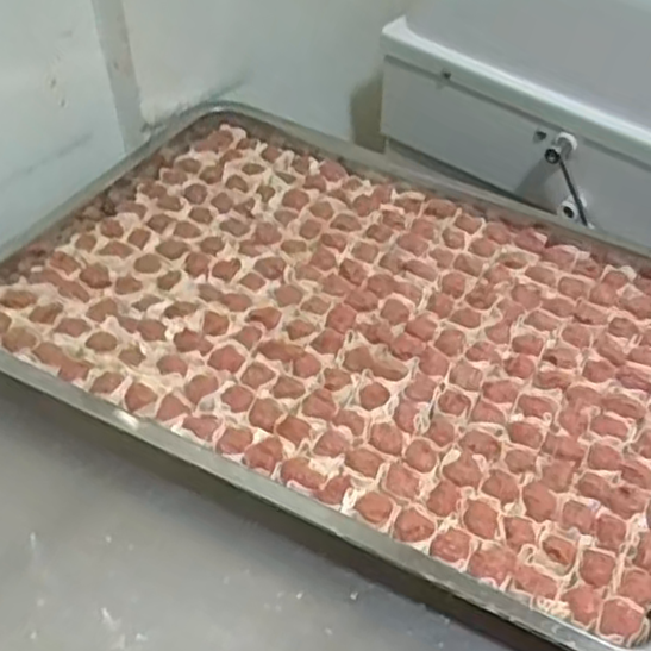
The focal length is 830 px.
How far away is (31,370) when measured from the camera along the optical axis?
2.014 feet

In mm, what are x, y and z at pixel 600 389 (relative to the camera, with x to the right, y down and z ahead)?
(209, 49, 613)

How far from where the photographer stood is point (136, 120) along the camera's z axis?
2.718ft

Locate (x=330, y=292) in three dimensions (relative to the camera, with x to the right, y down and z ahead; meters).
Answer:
(0.005, -0.027, 0.697)

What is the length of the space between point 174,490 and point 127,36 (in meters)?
0.419

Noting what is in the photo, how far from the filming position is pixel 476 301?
68.5 centimetres

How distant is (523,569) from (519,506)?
4.7cm

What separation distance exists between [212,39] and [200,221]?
0.222m

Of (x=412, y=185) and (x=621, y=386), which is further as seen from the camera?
(x=412, y=185)

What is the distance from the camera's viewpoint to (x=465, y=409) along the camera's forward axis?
0.603 metres

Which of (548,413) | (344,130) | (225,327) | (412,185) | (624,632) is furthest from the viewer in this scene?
(344,130)

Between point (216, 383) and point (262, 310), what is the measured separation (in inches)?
3.47

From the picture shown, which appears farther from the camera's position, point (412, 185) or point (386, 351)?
point (412, 185)

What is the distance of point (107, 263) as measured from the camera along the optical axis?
0.716m

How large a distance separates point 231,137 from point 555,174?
32.5 centimetres

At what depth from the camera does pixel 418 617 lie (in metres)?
0.520

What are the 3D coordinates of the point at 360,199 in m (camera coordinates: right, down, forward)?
(0.033, -0.116, 0.783)

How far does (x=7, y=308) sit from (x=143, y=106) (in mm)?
254

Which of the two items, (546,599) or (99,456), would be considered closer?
(546,599)

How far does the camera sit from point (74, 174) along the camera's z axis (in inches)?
32.33

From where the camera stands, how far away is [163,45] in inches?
32.03

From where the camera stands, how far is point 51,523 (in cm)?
57.5

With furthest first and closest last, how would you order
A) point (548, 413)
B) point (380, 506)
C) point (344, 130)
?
point (344, 130) > point (548, 413) > point (380, 506)
